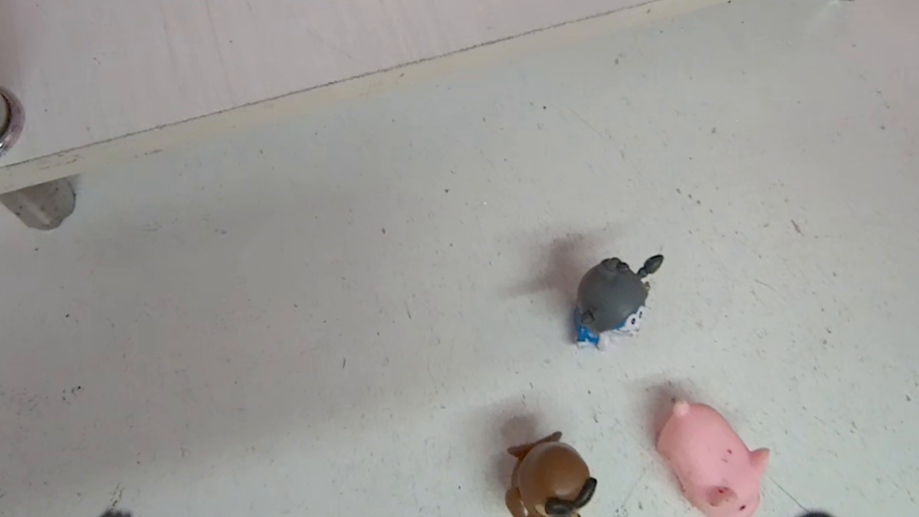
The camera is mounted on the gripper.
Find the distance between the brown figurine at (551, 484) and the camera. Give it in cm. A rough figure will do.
The camera is separated from the brown figurine at (551, 484) by 24 centimetres.
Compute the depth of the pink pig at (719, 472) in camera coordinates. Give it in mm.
Seen from the camera, the pink pig at (719, 472) lies at a depth of 268 millimetres.
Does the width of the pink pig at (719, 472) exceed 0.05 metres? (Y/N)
N
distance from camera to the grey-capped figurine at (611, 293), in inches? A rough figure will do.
The distance between the lens and the grey-capped figurine at (611, 293) is 11 inches.
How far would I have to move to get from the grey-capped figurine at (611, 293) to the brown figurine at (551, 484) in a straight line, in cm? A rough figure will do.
Measured in 3D, the distance from the grey-capped figurine at (611, 293) to the brown figurine at (551, 484) is 7 centimetres.
